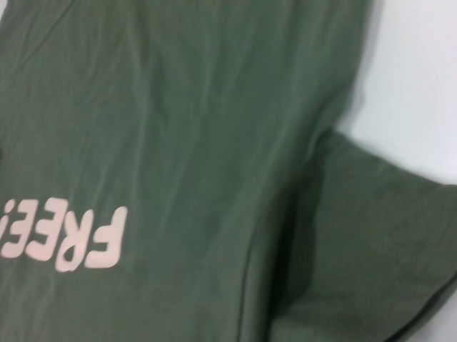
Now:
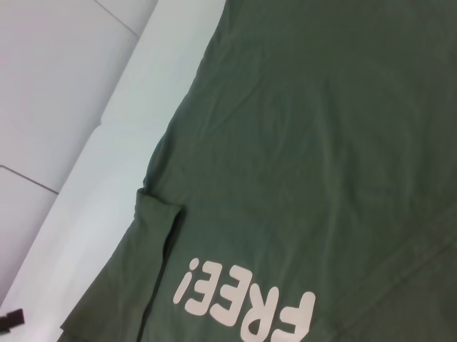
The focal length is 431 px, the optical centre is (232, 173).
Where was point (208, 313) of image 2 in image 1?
[24, 252]
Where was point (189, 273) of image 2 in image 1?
[5, 217]
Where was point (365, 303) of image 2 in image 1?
[170, 205]
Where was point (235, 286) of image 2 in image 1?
[51, 218]
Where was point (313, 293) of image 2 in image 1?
[124, 207]
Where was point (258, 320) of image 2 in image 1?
[73, 246]
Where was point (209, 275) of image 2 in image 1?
[25, 214]
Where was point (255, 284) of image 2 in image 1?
[71, 212]
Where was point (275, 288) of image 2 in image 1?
[90, 211]
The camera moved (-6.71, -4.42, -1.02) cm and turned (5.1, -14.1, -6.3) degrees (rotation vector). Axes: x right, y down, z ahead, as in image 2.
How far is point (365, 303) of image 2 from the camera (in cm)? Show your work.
In image 1: (170, 205)
Lens distortion: small
Without the rotation = (170, 205) rotated by (-5.1, 14.1, 6.3) degrees = (271, 243)
Disparity in x = 271 - 365 = -94 px
Pixels from centre = 271 - 232 = 39 px
Depth = (focal length * move right - pixels from centre * move ahead) / disparity = (431 * (-6.71) - 39 * (-1.02)) / (-94) = (-2892.01 - (-39.78)) / (-94) = -2852.23 / (-94) = 30.3 cm
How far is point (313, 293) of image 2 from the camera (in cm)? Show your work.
In image 1: (124, 207)
Lens distortion: small
Without the rotation = (124, 207) rotated by (-5.1, 14.1, 6.3) degrees = (227, 238)
Disparity in x = 227 - 313 = -86 px
Pixels from centre = 227 - 232 = -5 px
Depth = (focal length * move right - pixels from centre * move ahead) / disparity = (431 * (-6.71) - (-5) * (-1.02)) / (-86) = (-2892.01 - 5.1) / (-86) = -2897.11 / (-86) = 33.7 cm
